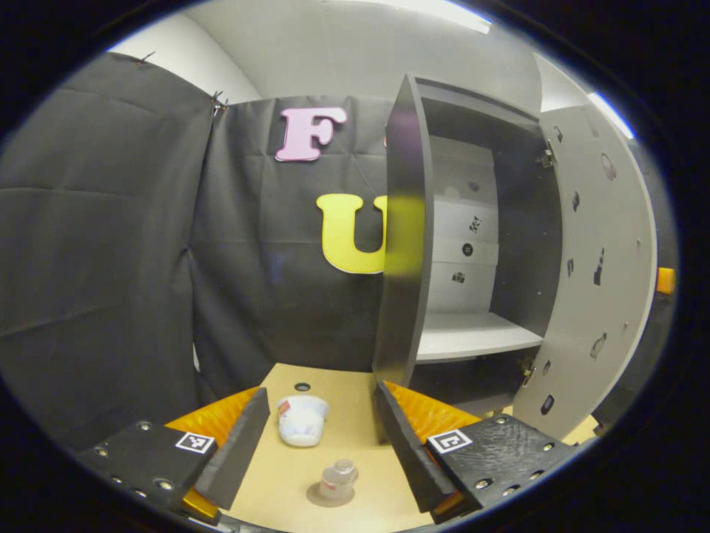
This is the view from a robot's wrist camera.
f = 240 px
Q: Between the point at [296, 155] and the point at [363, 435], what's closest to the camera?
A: Should be the point at [363, 435].
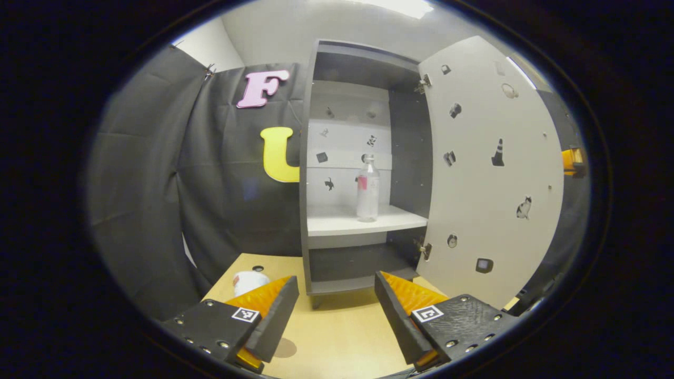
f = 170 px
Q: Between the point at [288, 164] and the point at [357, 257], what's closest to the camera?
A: Should be the point at [357, 257].
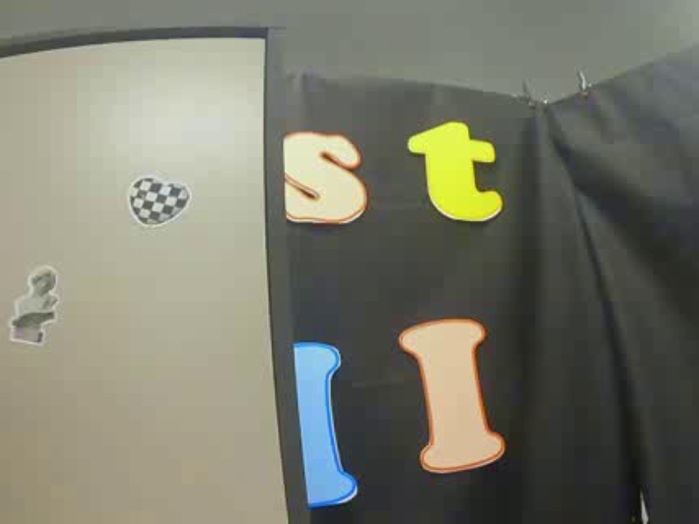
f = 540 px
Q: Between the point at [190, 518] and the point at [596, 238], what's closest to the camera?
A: Should be the point at [190, 518].
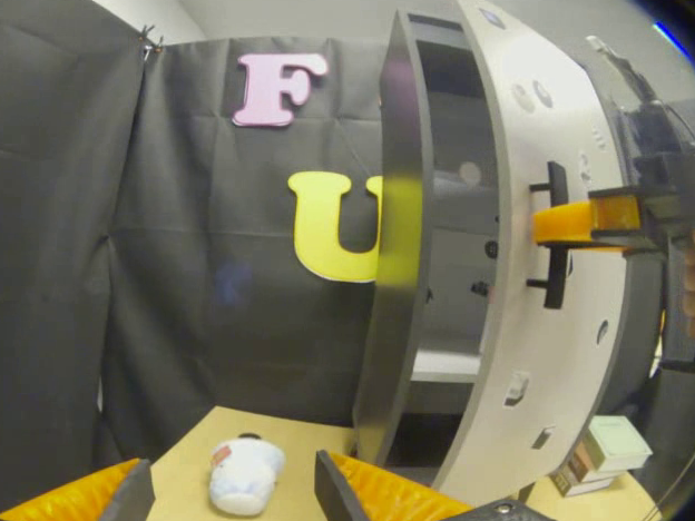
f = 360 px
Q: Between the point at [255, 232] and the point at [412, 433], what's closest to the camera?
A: Should be the point at [412, 433].
